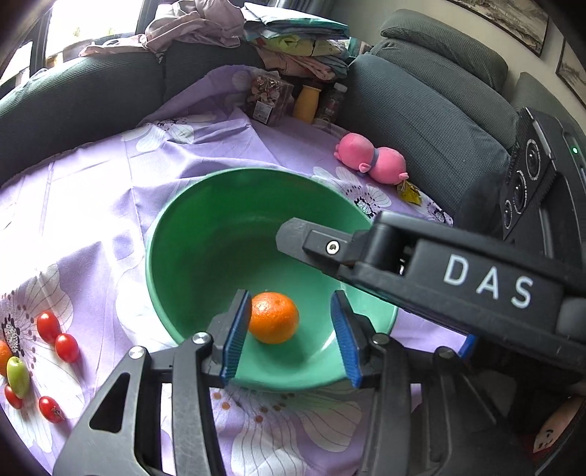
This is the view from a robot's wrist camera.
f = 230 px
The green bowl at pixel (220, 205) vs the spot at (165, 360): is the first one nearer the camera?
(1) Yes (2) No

2

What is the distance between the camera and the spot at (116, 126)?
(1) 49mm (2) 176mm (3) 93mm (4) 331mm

4

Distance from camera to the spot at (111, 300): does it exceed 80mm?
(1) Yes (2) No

1

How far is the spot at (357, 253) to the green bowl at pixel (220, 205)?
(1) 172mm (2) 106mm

1

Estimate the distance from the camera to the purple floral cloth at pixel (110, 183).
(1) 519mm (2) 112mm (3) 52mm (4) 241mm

4

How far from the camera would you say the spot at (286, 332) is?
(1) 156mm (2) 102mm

1

